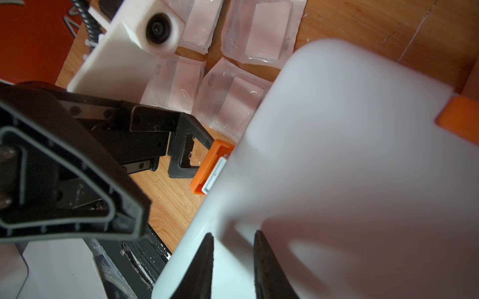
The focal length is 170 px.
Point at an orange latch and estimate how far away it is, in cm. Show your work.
Position in the image: (210, 168)
Endpoints: (195, 194), (225, 141)
Span in pixels = √((225 - 195)² + (194 - 141)²) = 61 px
Physical span ≈ 4.5 cm
Distance = focal length · physical span / span in pixels = 170 · 4.5 / 61 = 12.5 cm
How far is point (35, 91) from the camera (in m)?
0.079
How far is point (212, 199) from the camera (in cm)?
10.2
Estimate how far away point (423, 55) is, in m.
0.191
